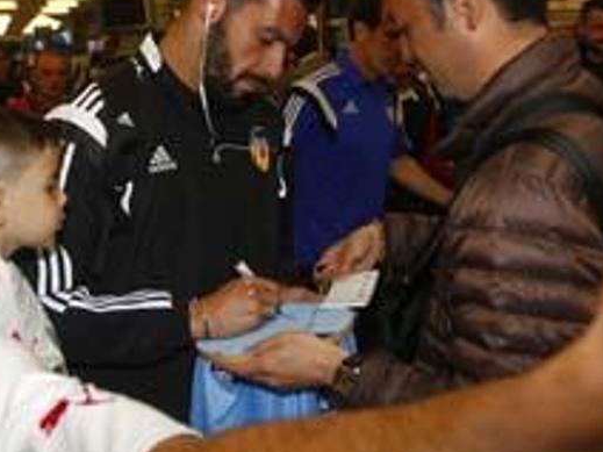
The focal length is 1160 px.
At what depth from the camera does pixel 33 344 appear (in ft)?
7.66

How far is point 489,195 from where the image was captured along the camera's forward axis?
1771 millimetres

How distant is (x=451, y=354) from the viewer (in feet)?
6.00

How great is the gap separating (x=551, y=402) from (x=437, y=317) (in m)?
1.29

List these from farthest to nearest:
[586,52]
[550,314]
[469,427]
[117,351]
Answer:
1. [586,52]
2. [117,351]
3. [550,314]
4. [469,427]

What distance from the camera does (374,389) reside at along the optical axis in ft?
6.40

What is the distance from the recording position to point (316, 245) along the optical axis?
454 centimetres

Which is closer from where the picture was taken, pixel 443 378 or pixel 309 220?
pixel 443 378

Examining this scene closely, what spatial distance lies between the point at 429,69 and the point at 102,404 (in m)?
1.36

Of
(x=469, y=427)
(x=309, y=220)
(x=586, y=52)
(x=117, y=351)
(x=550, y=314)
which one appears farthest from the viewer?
(x=586, y=52)

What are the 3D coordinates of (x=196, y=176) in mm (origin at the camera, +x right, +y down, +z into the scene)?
(-244, -116, 2689)

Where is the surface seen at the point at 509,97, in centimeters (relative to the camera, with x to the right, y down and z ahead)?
(35, -22, 194)

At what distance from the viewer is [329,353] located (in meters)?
2.19

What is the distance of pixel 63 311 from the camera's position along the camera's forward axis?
2.51 m

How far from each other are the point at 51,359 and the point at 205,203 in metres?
0.55

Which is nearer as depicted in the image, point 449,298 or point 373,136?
point 449,298

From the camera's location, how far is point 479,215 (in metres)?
1.77

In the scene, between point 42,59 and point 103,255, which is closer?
point 103,255

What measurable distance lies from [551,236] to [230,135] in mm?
1233

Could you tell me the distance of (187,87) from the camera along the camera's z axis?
275cm

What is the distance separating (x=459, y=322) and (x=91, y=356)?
40.6 inches

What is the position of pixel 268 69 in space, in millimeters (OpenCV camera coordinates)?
(-81, -388, 2859)

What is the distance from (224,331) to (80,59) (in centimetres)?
1249
